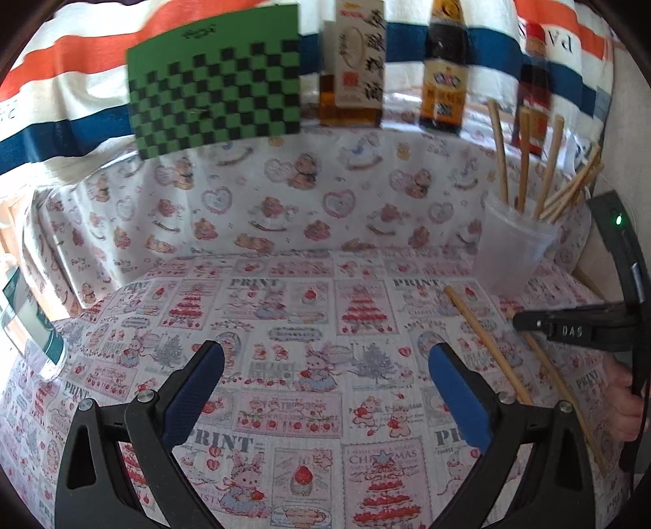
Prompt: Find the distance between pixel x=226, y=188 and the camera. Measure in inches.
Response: 9.5 in.

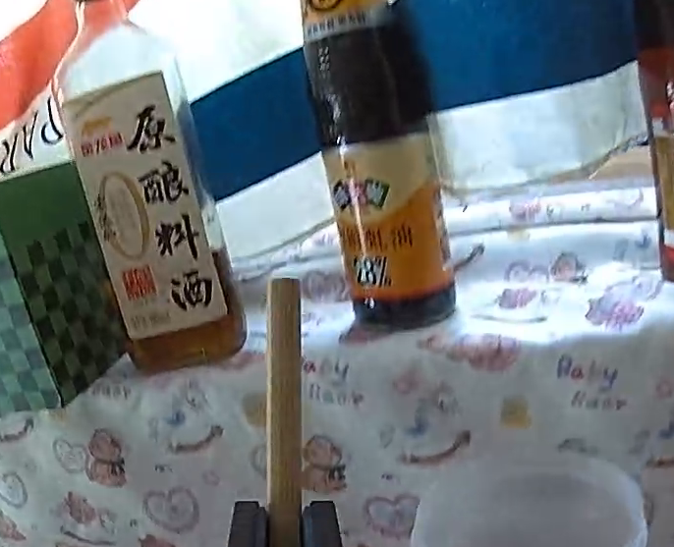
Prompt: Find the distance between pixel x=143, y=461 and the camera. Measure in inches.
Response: 13.1 in.

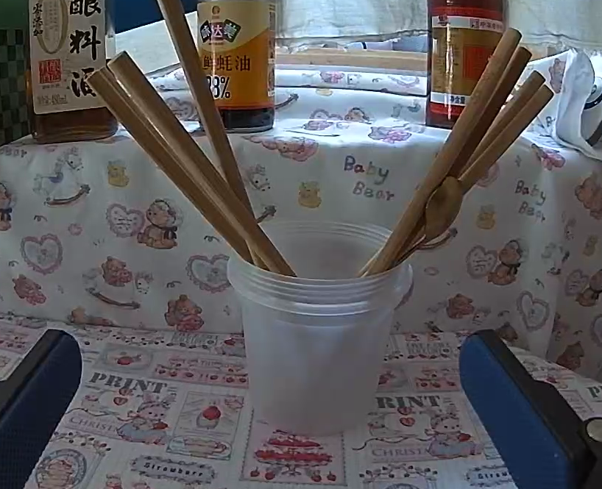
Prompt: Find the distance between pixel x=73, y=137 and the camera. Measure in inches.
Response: 11.8 in.

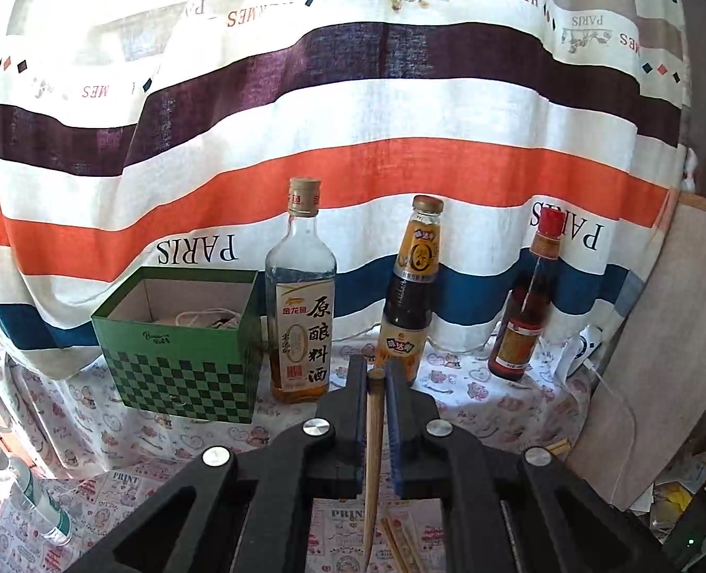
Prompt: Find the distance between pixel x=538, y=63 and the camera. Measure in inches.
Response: 9.3 in.

